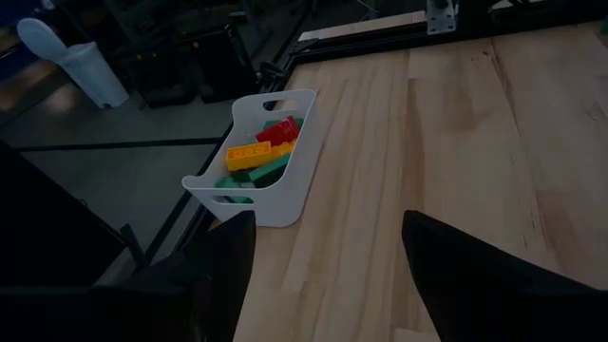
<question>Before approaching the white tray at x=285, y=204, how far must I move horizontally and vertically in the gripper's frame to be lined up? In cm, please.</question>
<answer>3.5 cm to the left, 10.3 cm down.</answer>
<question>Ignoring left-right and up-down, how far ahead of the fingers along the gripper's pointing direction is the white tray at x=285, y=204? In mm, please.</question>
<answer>233 mm.</answer>
